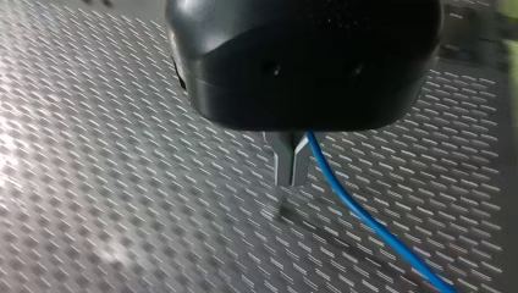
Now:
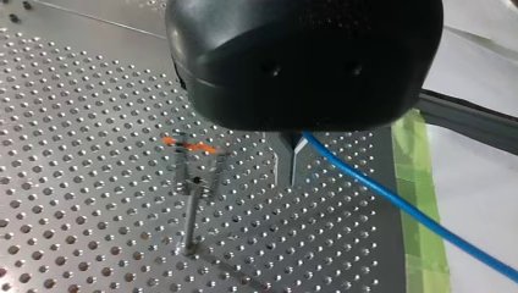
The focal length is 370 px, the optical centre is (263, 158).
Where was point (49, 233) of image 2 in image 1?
[148, 201]
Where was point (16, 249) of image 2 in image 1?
[120, 216]
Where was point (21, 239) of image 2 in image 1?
[124, 207]
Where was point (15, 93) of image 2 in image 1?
[106, 70]
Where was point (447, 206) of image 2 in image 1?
out of view
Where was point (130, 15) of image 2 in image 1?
out of view
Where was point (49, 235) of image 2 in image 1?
[148, 202]
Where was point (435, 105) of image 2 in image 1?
out of view
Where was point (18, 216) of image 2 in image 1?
[120, 185]
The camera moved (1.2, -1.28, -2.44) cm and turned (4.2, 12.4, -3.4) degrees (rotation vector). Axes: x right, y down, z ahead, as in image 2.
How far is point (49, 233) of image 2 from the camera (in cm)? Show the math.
In image 1: (148, 201)
Lens distortion: small
Corrected for the turn = (148, 201) rotated by (-4.2, -12.4, 3.4) degrees = (47, 224)
Disparity in y = 224 - 233 = -9 px, too small to triangulate
Depth ≈ 33.6 cm
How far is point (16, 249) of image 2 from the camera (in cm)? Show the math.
In image 1: (120, 216)
Lens distortion: small
Corrected for the turn = (120, 216) rotated by (-4.2, -12.4, 3.4) degrees = (10, 241)
Disparity in y = 241 - 249 = -8 px, too small to triangulate
Depth ≈ 32.3 cm
